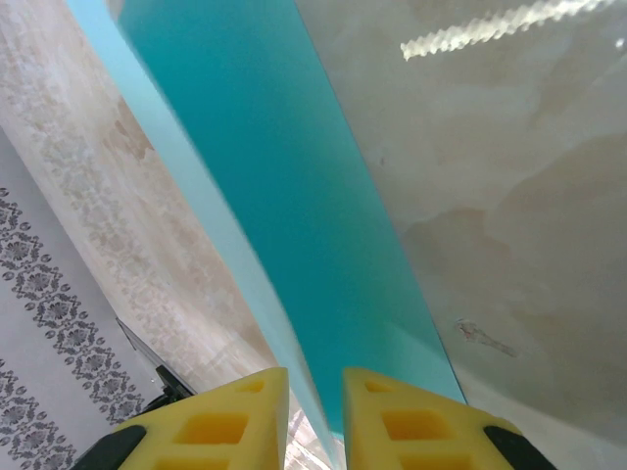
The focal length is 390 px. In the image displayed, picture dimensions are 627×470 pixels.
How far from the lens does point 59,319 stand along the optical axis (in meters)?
0.641

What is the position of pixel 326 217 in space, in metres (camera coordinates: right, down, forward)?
(0.003, -0.005, 0.097)

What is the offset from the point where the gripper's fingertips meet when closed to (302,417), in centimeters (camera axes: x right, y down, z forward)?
(-0.7, 6.0, 11.2)

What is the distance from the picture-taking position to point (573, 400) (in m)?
0.074

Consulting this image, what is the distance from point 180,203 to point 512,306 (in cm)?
14.3

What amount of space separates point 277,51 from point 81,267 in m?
0.688

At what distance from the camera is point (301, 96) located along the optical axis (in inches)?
3.28

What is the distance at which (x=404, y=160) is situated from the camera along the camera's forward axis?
0.075 m

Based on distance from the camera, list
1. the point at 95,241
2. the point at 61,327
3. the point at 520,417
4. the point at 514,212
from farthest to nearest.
the point at 61,327 > the point at 95,241 > the point at 520,417 > the point at 514,212

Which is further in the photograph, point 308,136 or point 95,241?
point 95,241

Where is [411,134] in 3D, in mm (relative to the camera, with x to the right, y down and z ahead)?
(18, -19, 71)

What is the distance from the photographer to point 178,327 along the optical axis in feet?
1.042

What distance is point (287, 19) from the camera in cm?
7.7

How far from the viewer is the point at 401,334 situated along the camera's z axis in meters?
0.100

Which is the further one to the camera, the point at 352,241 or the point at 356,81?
the point at 352,241

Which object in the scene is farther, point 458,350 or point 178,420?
point 458,350

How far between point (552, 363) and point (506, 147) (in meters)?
0.044

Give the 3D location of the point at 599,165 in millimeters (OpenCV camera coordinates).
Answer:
(39, -10, 52)

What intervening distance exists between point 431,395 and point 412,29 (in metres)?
0.065

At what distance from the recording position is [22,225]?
0.589 metres

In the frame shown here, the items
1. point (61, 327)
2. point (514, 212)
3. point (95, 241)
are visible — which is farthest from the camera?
point (61, 327)

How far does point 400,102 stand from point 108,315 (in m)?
0.743

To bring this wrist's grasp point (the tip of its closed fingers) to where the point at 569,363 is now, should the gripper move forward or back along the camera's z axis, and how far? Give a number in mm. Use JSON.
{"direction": "back", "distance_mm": 23}

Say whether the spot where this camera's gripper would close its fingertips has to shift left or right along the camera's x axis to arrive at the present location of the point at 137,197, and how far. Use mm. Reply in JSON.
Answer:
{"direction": "left", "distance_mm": 101}

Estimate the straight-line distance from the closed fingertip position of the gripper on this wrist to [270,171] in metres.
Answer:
0.056

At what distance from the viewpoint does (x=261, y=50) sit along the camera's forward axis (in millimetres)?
84

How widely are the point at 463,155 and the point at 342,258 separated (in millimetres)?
44
